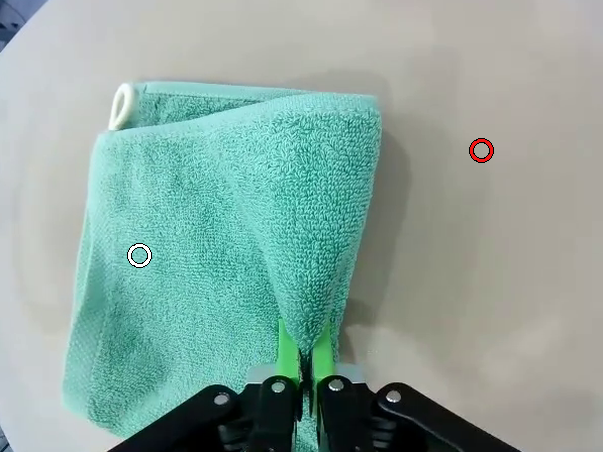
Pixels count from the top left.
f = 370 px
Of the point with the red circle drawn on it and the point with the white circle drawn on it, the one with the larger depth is the point with the white circle drawn on it.
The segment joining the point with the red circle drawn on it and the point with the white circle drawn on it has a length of 16.0 cm.
